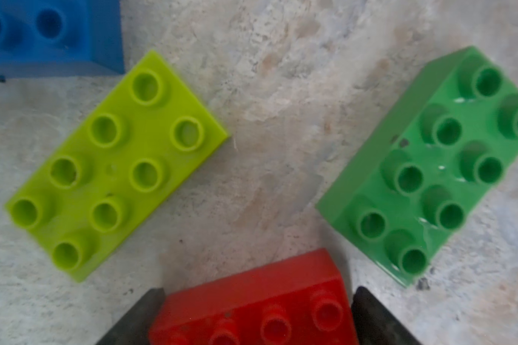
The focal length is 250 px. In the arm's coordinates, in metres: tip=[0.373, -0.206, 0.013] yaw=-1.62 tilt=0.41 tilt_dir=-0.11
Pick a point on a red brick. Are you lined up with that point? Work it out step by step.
Red brick: pixel (258, 311)
Going straight down, the gripper lands at: (257, 295)
Error right in the image ~ 0.000 m
Error up in the image ~ 0.008 m, ignoring height (the point only appears below the landing spot because of the viewpoint)
Image right, in the arm's axes = (cos(yaw), sin(yaw)) = (cos(-1.62), sin(-1.62)) = (-0.049, -0.999)
Image up, in the arm's axes = (-sin(yaw), cos(yaw)) = (0.999, -0.049)
Move = error right * image right + error up * image up = 0.000 * (-0.049, -0.999) + 0.008 * (0.999, -0.049) = (0.008, 0.000) m
Goal = tip + move = (0.373, -0.206) + (0.008, 0.000) = (0.381, -0.206) m
Length of the move = sqrt(0.008**2 + 0.000**2) = 0.008 m
Lined up (within 0.02 m)? 0.008 < 0.02, so yes
